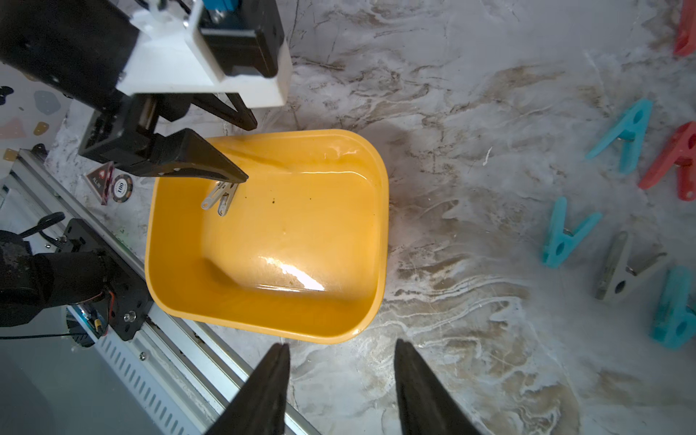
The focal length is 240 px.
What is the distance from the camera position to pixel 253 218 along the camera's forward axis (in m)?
0.292

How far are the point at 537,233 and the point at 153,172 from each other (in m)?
0.322

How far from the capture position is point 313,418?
0.827 feet

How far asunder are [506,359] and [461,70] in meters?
0.257

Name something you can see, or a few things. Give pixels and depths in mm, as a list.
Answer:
- yellow storage box (263, 241): 285 mm

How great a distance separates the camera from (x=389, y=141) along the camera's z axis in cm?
26.0

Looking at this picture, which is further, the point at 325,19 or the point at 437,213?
the point at 325,19

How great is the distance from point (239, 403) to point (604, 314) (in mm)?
276

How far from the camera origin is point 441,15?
25.7cm

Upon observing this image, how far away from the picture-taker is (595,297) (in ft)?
0.658

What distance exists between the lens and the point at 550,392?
20.2 centimetres

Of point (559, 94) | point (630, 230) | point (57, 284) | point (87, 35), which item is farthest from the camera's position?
point (57, 284)

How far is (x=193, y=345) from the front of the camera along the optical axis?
0.301 meters

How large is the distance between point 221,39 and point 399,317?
0.790 feet

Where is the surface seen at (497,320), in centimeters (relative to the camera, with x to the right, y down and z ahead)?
(13.7, 8.6, 21.7)

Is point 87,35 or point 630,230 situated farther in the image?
point 630,230

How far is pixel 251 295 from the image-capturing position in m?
0.275

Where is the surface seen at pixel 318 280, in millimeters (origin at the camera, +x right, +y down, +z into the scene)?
(-27, 64, 263)
